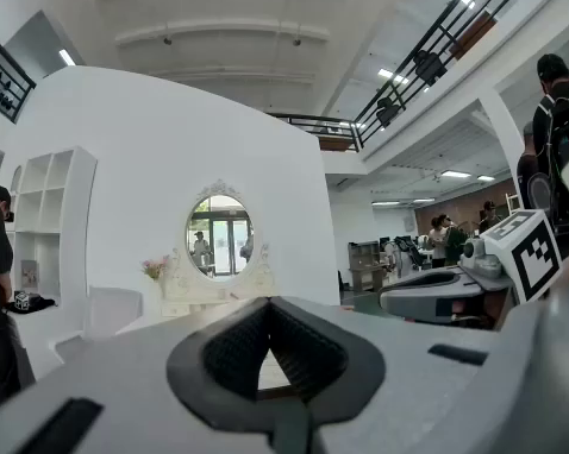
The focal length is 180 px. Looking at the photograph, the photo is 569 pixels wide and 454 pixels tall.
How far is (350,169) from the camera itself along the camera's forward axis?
11.134ft

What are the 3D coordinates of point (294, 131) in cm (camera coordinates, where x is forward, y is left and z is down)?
(141.4, -9.9, -81.8)

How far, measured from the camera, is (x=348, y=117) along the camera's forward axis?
16.449 ft

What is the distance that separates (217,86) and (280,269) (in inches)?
218.50

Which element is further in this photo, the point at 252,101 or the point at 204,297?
the point at 252,101

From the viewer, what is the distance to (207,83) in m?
3.915

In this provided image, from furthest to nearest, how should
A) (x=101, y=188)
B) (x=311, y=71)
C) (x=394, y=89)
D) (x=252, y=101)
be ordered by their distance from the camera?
(x=252, y=101) > (x=311, y=71) > (x=394, y=89) > (x=101, y=188)

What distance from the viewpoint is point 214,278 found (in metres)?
1.117

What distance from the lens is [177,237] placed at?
1.072 m

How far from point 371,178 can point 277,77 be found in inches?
149.93

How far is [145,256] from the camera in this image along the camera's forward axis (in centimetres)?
101.5

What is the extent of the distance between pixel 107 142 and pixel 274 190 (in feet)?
4.973

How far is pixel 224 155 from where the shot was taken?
3.999 ft

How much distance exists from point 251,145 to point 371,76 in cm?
537.1

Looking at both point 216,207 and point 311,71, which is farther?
point 311,71

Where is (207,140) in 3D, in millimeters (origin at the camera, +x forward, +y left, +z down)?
(1203, 582, -661)

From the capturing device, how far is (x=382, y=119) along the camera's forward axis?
317.3 cm

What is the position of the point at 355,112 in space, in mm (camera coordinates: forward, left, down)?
(4889, -2320, -3563)

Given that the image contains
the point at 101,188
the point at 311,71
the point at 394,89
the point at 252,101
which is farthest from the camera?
the point at 252,101

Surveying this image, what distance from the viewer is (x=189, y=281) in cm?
105.6

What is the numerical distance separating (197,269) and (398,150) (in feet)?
11.278

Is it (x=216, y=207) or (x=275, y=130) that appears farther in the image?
(x=275, y=130)

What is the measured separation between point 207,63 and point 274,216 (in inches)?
201.66
